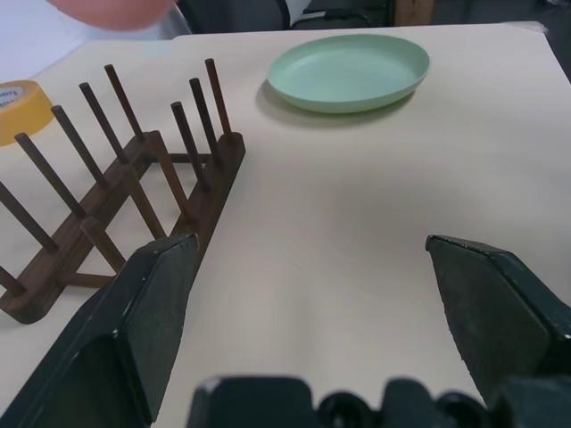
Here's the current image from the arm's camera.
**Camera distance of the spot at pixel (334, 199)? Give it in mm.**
Looks like 284 millimeters.

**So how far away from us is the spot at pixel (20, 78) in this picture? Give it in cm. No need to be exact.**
Roughly 57 centimeters.

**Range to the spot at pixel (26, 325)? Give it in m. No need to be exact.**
It's roughly 0.24 meters from the lens.

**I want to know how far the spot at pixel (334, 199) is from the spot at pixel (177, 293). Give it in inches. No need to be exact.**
8 inches or so.

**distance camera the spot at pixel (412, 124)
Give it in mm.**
The camera is 344 millimeters from the spot at pixel (412, 124).

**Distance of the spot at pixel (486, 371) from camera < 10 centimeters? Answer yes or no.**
yes

